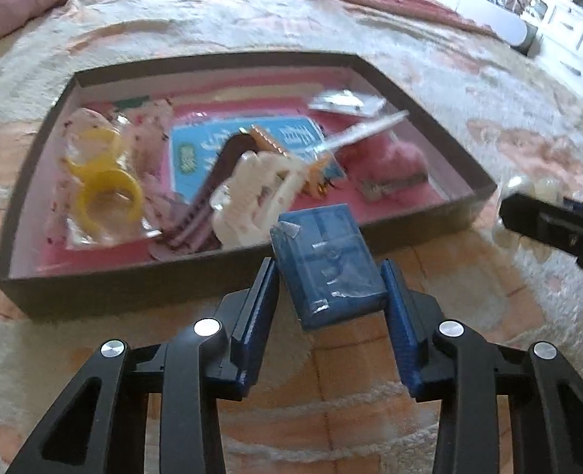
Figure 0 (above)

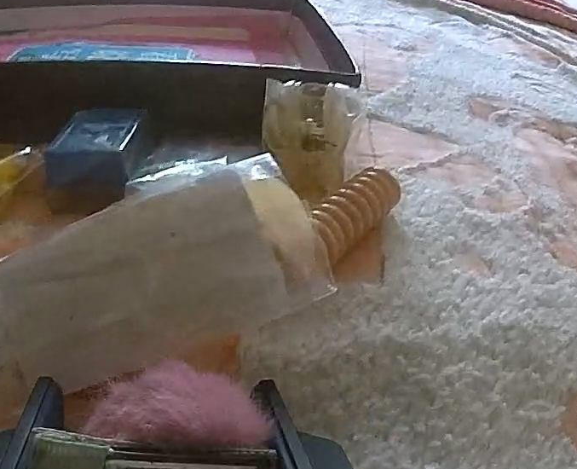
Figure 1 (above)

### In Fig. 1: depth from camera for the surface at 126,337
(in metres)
Its depth is about 0.117 m.

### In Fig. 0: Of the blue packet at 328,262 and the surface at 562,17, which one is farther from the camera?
I think the surface at 562,17.

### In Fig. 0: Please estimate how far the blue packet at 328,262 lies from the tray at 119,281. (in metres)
approx 0.087 m

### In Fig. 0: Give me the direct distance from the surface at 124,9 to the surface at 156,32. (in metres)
Just about 0.197 m.

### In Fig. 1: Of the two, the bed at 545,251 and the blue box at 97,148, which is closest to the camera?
The blue box, it seems.

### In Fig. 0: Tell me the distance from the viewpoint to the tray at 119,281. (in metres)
Maybe 0.122 m.

